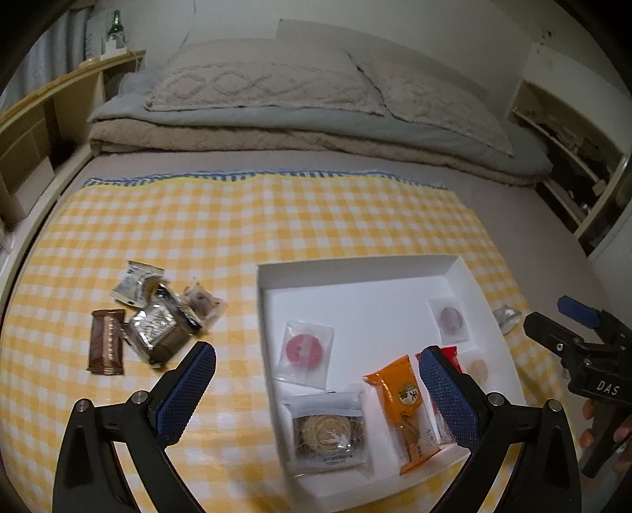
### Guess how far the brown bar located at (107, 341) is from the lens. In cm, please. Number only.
21.2

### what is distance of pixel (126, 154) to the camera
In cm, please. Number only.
44.2

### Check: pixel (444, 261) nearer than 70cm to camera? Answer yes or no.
yes

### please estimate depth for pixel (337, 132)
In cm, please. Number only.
57.9

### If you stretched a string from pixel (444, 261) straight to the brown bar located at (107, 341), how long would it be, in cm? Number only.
47.1

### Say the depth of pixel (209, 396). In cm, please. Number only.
22.1

